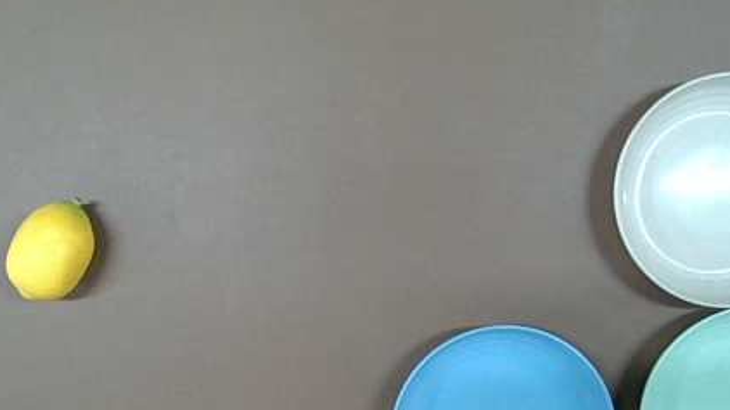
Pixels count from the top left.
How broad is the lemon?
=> 0.069 m.
